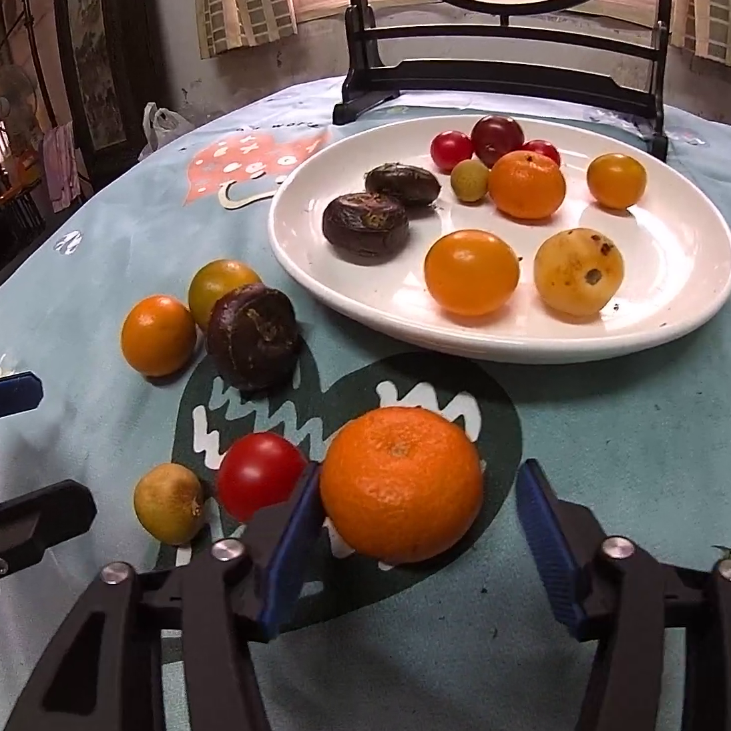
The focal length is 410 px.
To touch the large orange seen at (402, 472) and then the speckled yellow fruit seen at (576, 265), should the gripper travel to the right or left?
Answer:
right
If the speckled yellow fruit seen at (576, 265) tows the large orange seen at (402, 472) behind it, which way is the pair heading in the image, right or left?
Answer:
right
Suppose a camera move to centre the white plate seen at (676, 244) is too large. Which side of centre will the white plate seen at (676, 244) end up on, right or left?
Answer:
left
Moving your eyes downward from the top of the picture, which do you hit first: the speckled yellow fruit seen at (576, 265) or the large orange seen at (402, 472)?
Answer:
the speckled yellow fruit
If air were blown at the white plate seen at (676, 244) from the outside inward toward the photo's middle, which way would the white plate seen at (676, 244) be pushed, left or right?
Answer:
left
